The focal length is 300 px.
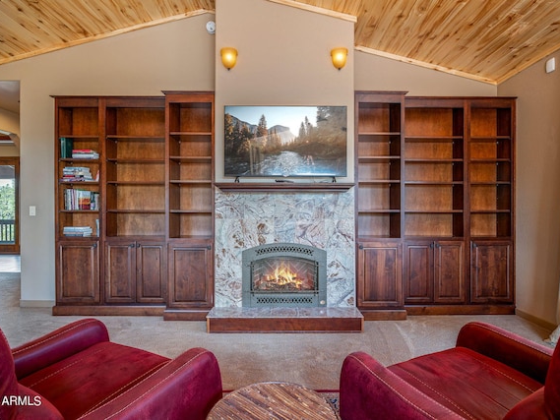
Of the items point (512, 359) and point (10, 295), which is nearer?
point (512, 359)

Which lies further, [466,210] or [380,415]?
[466,210]

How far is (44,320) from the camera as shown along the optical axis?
3.51 metres

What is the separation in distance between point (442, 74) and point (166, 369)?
15.0 feet

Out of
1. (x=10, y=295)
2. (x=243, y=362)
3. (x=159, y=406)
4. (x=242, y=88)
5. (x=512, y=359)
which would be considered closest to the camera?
(x=159, y=406)

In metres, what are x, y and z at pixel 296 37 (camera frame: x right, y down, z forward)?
(0.20, -2.01, 3.45)

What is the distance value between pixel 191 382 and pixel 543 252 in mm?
3850

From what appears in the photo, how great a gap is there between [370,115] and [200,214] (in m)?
2.64

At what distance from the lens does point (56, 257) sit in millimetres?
3675

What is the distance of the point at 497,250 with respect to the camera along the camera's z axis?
3608 millimetres

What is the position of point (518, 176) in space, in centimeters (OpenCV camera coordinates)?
(294, -41, 359)

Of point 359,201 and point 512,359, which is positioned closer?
point 512,359

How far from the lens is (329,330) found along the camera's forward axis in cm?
311

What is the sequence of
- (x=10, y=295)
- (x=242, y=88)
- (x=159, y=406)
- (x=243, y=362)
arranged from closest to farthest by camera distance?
(x=159, y=406) < (x=243, y=362) < (x=242, y=88) < (x=10, y=295)

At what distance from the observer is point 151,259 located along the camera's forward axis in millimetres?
3667

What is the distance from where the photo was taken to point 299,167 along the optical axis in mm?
3383

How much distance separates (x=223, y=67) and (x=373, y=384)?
3.46 meters

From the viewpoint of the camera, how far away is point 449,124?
13.0 ft

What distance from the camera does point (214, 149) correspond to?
350 cm

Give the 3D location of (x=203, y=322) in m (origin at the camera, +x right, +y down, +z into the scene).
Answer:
(-0.89, 1.30, 3.44)

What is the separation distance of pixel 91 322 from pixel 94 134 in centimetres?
310

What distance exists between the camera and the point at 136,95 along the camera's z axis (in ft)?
12.5

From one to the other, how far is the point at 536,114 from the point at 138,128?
4.91m
